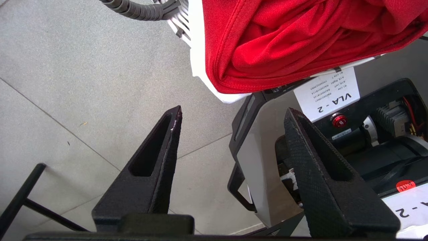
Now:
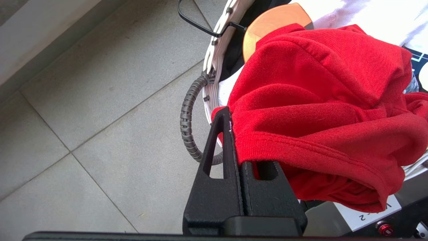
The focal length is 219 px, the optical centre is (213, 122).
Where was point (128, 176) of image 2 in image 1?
[56, 79]
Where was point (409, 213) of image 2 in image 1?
[364, 104]
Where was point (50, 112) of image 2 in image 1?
out of view
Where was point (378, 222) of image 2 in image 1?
[334, 114]
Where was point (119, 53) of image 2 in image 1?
out of view
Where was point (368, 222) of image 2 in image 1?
[325, 114]
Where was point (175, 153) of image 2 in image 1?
[113, 48]
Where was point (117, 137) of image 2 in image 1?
[24, 23]
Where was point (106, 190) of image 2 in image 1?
[30, 96]
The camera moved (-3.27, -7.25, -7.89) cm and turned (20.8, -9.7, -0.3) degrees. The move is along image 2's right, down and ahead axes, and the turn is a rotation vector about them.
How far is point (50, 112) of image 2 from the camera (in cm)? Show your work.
Same point in image 1: out of view, so can't triangulate
Estimated depth ~ 66.7 cm
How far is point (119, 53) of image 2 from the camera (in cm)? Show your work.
Same point in image 1: out of view, so can't triangulate
Estimated depth ~ 60.9 cm
